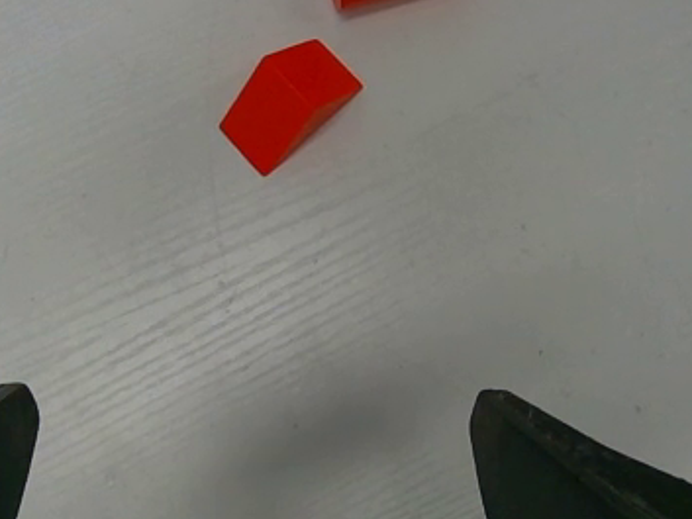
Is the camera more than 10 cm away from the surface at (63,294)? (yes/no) Yes
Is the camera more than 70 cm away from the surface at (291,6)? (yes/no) No
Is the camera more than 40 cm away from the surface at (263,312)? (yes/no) No
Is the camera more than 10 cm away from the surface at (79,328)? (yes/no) Yes
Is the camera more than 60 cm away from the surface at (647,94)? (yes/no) No
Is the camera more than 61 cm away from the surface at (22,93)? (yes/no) No
